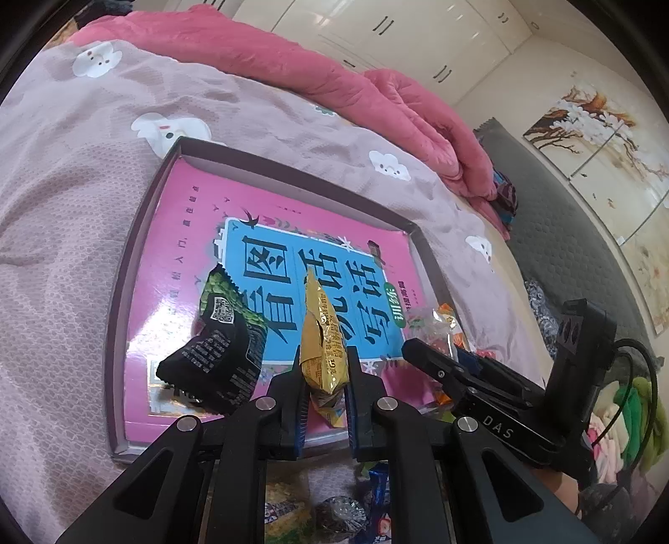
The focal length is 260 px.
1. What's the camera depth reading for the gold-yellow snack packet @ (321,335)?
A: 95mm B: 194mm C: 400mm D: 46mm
A
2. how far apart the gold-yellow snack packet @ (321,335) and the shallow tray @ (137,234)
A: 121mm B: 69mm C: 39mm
A
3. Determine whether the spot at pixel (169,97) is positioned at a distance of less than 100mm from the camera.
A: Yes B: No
B
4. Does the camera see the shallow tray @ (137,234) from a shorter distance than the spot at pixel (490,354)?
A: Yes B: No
A
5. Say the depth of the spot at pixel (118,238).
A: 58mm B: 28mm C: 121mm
C
